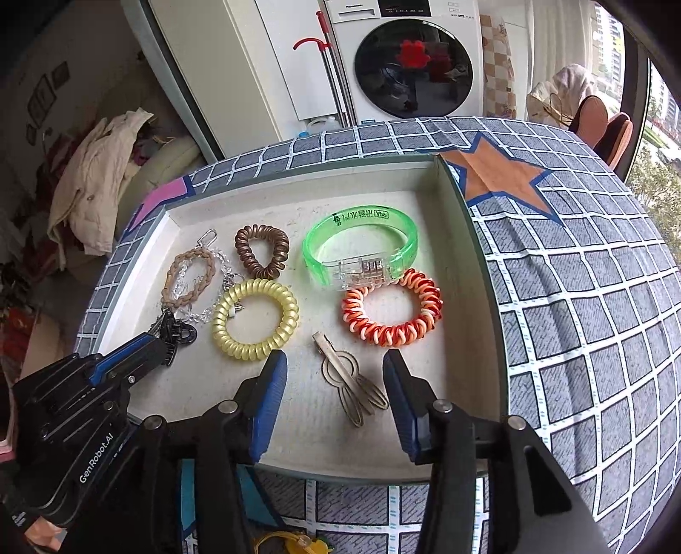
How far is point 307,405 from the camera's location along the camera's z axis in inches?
5.23

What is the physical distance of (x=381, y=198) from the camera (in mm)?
208

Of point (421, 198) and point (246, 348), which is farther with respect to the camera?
point (421, 198)

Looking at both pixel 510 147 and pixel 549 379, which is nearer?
pixel 549 379

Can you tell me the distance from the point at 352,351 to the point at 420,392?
0.063 m

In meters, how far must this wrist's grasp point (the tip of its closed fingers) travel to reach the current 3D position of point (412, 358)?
0.042

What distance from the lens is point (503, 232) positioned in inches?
6.49

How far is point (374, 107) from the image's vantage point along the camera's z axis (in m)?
0.921

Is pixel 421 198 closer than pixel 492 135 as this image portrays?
Yes

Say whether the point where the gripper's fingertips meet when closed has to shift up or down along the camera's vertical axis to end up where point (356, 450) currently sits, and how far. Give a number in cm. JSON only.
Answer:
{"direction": "down", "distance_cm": 4.4}

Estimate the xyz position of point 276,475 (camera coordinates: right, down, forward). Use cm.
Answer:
(-3.1, 10.1, 11.6)

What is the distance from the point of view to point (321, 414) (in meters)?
0.129

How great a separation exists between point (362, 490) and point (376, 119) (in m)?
1.236

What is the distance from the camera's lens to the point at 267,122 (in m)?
0.783

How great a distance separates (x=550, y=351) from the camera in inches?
4.43

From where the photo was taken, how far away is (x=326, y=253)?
0.187m

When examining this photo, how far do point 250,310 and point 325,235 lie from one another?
2.97 inches

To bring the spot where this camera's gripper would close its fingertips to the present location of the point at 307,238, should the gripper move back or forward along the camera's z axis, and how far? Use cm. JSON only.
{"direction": "forward", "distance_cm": 4.3}

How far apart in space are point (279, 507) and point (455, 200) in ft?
0.713

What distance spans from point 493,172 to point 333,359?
226 millimetres

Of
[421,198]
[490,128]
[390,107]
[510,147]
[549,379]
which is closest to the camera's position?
[549,379]

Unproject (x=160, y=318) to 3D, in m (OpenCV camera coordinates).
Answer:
(-0.145, 0.023, 0.184)

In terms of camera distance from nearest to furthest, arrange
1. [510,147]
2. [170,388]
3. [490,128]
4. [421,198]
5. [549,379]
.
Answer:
1. [549,379]
2. [170,388]
3. [421,198]
4. [510,147]
5. [490,128]

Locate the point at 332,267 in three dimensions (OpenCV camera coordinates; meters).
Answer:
(0.000, -0.013, 0.147)

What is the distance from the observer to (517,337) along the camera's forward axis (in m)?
0.124

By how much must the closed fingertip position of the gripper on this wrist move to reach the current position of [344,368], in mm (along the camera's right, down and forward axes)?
(5, 5, 8)

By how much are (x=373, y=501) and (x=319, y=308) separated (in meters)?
0.118
